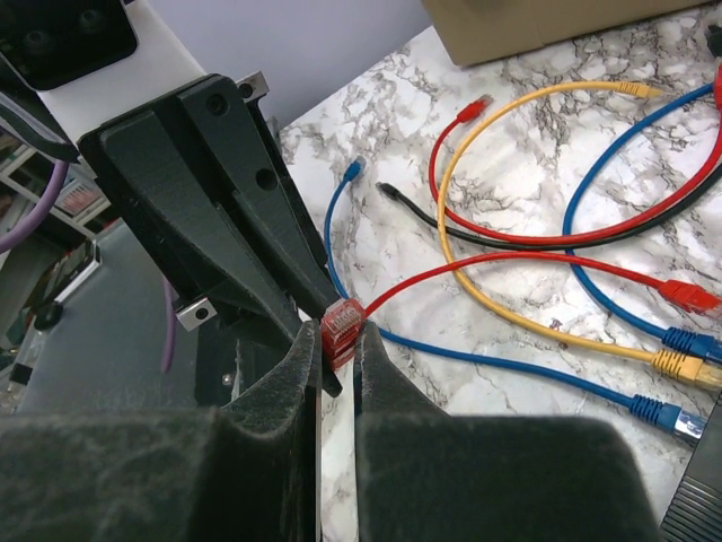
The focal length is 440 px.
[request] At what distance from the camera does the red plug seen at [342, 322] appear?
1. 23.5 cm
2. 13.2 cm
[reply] 2. 13.2 cm
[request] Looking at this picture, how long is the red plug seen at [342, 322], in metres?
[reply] 0.020 m
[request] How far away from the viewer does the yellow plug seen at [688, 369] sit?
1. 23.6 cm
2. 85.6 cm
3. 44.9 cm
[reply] 1. 23.6 cm
